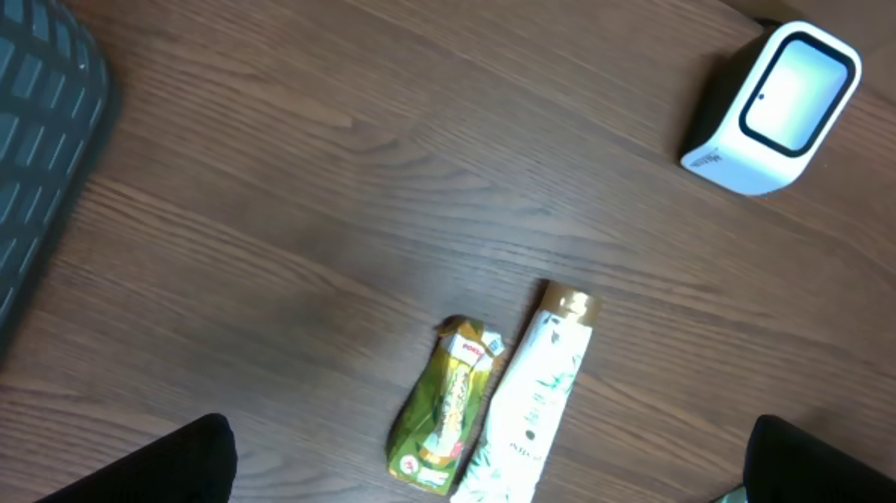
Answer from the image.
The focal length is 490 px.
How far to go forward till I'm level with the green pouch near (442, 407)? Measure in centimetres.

22.2 centimetres more.

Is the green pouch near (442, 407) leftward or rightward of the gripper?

The answer is left.

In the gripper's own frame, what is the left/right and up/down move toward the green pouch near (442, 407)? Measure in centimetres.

It's 3.1 centimetres left and 19.0 centimetres down in the gripper's frame.

